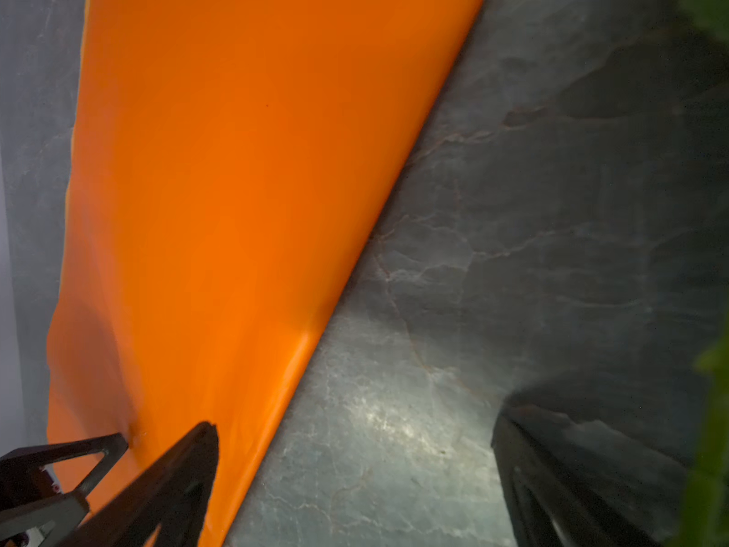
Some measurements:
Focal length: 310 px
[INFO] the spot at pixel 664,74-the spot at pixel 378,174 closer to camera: The spot at pixel 664,74.
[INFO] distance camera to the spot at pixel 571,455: 91 mm.
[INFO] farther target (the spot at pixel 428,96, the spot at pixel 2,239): The spot at pixel 2,239.
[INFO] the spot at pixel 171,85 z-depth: 162 mm.
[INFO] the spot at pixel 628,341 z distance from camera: 82 mm.
